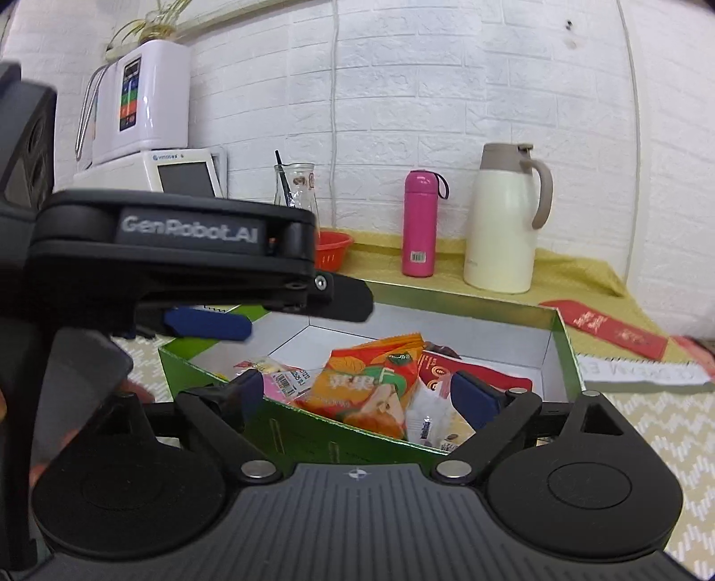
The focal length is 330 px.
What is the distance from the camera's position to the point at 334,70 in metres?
0.61

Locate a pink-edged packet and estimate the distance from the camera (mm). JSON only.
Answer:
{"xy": [286, 380], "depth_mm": 232}

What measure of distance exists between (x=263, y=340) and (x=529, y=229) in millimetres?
449

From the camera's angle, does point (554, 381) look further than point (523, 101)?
No

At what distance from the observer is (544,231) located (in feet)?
1.95

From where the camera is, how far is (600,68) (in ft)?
1.42

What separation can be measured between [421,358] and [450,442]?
7.0cm

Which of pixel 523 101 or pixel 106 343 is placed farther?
pixel 523 101

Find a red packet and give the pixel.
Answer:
[487, 376]

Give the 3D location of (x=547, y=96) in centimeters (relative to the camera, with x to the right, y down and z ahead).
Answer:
(37.4, -39.0, 50.2)

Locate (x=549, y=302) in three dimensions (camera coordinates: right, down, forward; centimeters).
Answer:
(31.3, 1.8, 48.9)

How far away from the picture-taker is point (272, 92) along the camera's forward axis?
667mm

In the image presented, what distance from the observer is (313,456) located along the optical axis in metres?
0.17

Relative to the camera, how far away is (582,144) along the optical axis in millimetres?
511

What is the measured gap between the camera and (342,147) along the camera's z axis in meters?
0.67

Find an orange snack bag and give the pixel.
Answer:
[371,385]

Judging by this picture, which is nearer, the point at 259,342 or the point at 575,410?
the point at 575,410

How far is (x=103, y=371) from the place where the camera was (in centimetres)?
8.3

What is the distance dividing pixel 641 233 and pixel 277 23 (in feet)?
3.16

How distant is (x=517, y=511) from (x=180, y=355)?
0.802 feet
